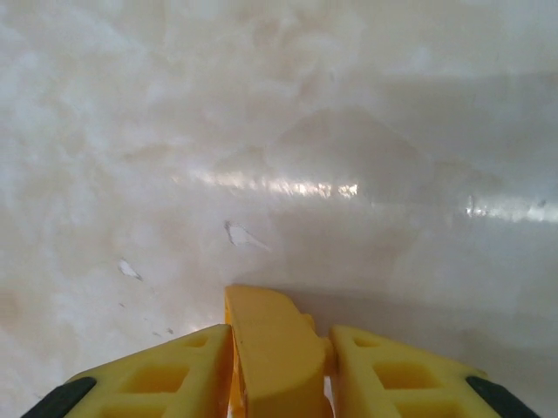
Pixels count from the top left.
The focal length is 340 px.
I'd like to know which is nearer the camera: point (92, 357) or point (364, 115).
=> Point (364, 115).
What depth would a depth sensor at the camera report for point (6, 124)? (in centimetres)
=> 15.0 cm.
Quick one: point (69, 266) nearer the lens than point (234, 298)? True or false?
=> False.
